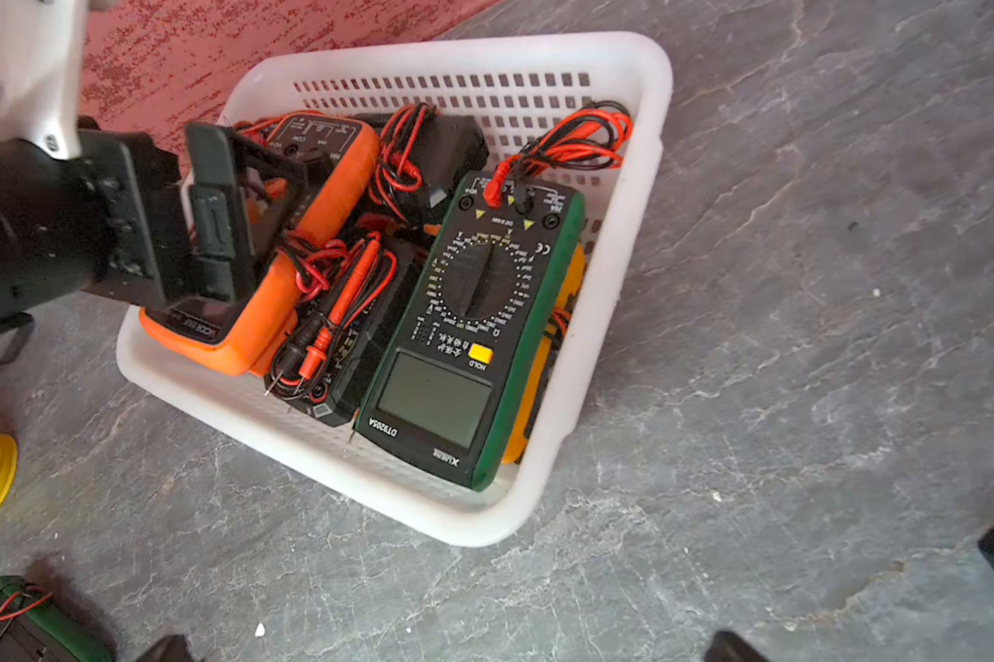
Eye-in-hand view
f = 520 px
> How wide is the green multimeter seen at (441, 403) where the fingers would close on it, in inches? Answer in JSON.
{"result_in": 3.1}
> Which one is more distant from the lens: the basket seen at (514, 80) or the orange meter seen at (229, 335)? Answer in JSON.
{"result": "basket"}
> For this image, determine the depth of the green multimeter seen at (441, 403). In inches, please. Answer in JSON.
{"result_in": 11.5}
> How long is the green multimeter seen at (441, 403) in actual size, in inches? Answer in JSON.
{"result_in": 6.3}
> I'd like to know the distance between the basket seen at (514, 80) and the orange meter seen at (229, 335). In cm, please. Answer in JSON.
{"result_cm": 22.4}
